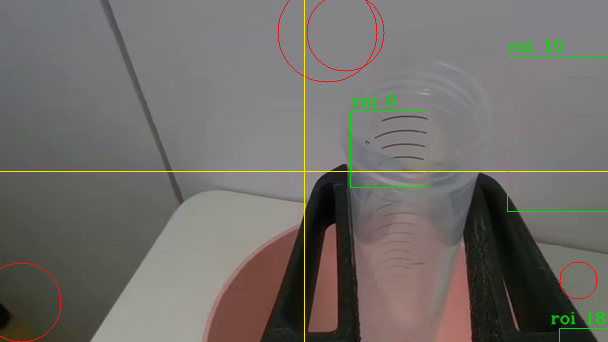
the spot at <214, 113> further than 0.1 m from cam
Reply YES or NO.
YES

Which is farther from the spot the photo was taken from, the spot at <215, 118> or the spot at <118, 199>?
the spot at <118, 199>

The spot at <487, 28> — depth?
approx. 0.243 m

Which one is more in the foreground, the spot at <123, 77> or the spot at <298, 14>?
the spot at <298, 14>

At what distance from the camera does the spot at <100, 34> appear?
approx. 0.325 m

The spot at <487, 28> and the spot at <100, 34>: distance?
approx. 0.234 m

